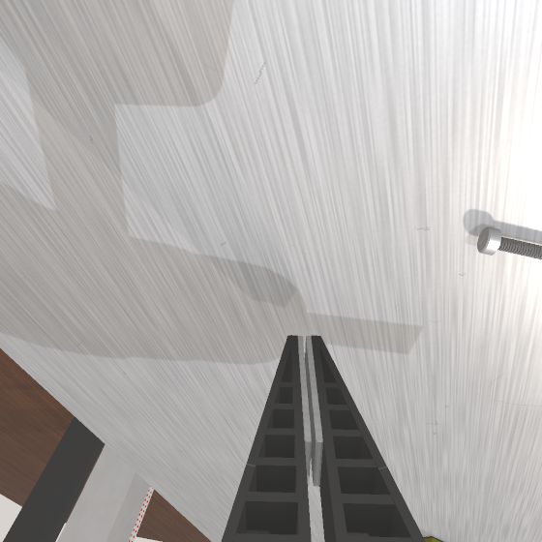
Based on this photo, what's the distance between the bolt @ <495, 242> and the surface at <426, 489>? 0.147 m.
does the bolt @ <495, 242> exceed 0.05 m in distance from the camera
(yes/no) Yes.
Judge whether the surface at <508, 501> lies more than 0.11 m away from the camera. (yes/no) Yes.
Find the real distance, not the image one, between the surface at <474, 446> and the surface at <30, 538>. 2.139 m.
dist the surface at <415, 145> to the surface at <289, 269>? 0.045 m.
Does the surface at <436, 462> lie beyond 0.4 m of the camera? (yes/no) No.
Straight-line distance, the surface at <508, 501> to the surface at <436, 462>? 0.043 m.
